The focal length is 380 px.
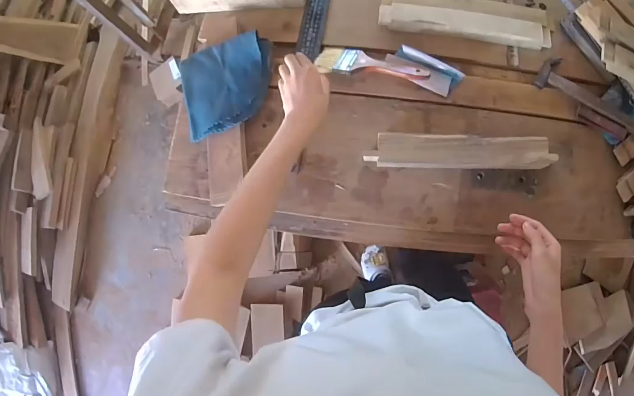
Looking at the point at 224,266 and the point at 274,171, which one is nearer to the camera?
the point at 224,266

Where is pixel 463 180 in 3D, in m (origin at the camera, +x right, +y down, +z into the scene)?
(0.230, -0.024, 0.559)

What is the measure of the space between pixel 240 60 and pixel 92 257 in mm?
1576

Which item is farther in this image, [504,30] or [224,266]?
[504,30]

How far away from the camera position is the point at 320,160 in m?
0.59

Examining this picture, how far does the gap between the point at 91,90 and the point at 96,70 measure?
11.3cm

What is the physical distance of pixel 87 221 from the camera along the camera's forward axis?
165.3 centimetres

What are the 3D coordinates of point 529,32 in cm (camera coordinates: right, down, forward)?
(37.0, -27.7, 52.6)

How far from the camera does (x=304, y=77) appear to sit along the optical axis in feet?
1.71

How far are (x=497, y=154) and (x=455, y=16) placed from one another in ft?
0.79

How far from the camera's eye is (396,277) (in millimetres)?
1297

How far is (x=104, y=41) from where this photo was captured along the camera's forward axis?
1.65 m

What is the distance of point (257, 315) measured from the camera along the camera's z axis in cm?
144.6

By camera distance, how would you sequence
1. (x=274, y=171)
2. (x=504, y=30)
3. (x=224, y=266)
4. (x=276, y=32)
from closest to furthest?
1. (x=224, y=266)
2. (x=274, y=171)
3. (x=504, y=30)
4. (x=276, y=32)

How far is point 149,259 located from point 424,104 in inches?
57.32

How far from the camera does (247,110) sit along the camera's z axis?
1.915ft

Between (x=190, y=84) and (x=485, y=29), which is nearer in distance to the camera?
(x=485, y=29)

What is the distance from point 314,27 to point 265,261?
0.92 m

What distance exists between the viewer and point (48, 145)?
5.025ft

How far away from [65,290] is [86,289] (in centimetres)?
12.3

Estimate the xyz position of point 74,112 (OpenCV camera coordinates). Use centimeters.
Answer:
(-127.5, -39.8, 161.9)

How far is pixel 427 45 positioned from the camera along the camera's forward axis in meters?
0.58

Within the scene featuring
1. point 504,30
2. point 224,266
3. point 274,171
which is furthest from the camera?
point 504,30
